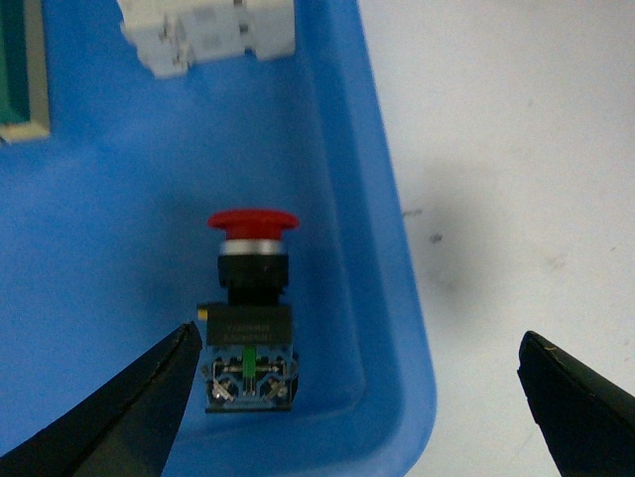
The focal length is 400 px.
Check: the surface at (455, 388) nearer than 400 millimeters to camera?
yep
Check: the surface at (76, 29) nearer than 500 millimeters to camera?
yep
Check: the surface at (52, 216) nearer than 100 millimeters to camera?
nope
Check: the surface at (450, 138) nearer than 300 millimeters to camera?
yep
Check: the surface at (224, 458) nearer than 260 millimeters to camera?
yep
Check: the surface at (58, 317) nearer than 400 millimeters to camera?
yep
